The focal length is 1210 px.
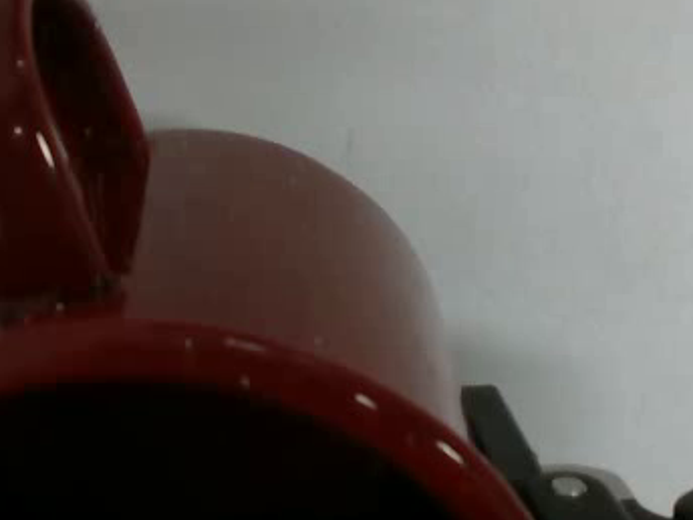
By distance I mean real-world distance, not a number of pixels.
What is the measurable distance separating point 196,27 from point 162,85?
0.013 meters

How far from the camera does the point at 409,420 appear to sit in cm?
12.0

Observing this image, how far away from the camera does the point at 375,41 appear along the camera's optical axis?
23.9 centimetres

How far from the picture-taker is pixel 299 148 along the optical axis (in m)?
0.241

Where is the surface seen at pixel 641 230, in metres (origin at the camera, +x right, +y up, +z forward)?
(0.057, 0.005, 0.243)

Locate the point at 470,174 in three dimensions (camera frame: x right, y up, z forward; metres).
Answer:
(0.024, 0.017, 0.242)

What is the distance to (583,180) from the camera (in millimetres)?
242

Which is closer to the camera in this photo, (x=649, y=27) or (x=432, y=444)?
(x=432, y=444)

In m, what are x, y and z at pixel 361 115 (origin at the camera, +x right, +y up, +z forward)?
(0.003, 0.028, 0.241)

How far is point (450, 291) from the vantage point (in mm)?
245

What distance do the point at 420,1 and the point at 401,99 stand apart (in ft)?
0.061

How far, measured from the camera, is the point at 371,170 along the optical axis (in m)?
0.242

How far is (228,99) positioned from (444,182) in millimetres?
45

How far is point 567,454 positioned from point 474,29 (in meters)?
0.086

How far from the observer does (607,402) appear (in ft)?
0.812

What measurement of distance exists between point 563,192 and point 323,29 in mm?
56

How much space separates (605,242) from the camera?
24.4cm

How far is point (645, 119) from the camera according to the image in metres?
0.240

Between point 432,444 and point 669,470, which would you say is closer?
point 432,444
